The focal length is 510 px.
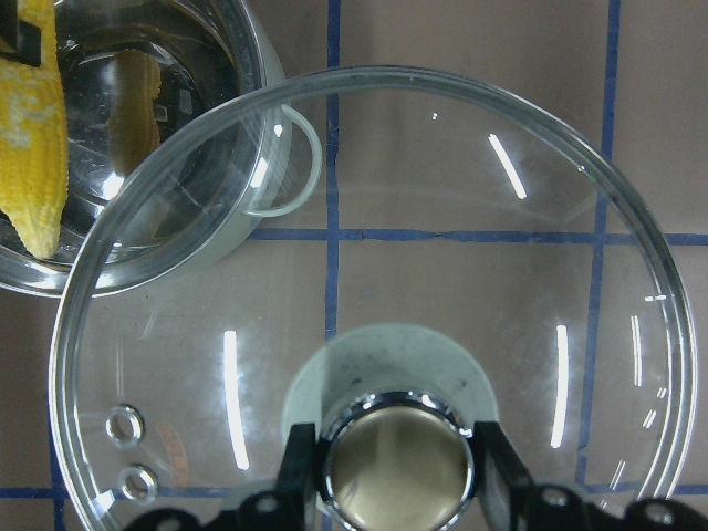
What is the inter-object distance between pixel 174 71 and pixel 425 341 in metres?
0.33

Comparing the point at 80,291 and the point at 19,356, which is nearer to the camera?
the point at 80,291

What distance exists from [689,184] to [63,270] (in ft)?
1.64

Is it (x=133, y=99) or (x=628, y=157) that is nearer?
(x=133, y=99)

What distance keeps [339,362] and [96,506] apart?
0.11 m

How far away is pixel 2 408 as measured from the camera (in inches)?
17.98

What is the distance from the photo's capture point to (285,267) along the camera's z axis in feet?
1.48

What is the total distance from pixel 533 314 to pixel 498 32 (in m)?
0.24

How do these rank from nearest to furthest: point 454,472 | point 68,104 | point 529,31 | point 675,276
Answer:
point 454,472, point 675,276, point 68,104, point 529,31

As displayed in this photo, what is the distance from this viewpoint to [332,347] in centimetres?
16.2

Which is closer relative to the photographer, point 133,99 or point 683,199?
point 133,99

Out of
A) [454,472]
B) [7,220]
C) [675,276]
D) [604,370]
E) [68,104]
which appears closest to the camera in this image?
[454,472]

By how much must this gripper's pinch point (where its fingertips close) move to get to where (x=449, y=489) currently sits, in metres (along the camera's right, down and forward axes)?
(0.013, 0.002, -0.024)

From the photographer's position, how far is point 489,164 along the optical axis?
43.6 centimetres

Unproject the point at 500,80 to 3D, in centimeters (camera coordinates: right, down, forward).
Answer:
(12.2, -15.8, 43.7)

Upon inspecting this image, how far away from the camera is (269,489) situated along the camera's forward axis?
5.05 inches

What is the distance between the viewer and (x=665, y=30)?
43.6 cm

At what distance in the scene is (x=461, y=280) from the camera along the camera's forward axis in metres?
0.46

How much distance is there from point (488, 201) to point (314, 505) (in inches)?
13.73

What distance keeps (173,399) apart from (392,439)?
1.065 ft

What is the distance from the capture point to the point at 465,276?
45.6 cm

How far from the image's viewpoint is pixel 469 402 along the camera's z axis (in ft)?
0.52

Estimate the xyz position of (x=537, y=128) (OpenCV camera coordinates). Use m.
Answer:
(0.068, -0.051, 0.193)

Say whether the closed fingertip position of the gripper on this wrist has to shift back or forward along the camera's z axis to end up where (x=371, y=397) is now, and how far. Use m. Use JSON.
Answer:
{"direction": "back", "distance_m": 0.018}

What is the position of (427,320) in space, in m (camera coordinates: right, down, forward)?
(0.063, 0.049, 0.457)

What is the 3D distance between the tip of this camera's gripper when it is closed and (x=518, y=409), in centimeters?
33.7

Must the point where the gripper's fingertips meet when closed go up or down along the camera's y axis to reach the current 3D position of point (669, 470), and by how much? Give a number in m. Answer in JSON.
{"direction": "down", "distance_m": 0.021}
